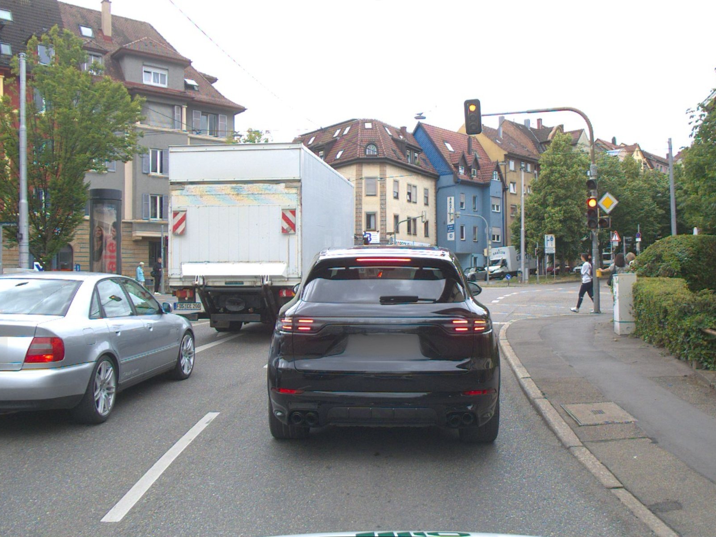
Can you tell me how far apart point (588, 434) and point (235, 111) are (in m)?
54.8

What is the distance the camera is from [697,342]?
28.6 ft

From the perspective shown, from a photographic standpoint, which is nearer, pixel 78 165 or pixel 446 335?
pixel 446 335

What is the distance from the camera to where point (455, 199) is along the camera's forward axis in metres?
77.8

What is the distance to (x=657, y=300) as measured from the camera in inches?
410

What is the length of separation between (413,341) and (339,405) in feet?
2.46

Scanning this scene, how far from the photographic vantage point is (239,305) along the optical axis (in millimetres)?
13473

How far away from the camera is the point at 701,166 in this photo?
55.8 ft

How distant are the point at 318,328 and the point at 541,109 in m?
17.2

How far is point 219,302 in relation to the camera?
536 inches

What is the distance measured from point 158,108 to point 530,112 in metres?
39.2

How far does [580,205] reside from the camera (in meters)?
63.6

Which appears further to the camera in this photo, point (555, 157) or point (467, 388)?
point (555, 157)

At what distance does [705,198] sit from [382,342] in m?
14.3

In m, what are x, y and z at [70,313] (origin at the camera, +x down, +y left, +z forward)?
(0.39, 2.62, 6.64)

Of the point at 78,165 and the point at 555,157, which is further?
the point at 555,157

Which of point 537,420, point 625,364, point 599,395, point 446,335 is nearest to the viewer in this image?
point 446,335

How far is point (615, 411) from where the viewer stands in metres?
6.87

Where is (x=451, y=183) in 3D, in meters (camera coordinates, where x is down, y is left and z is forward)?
(-8.82, -10.15, 78.12)

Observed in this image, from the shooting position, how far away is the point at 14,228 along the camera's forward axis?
27700 millimetres

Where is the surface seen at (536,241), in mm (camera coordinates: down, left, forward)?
(-2270, -15898, 63893)

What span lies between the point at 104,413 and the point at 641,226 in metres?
68.3

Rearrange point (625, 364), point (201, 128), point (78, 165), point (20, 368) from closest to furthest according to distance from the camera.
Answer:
point (20, 368), point (625, 364), point (78, 165), point (201, 128)
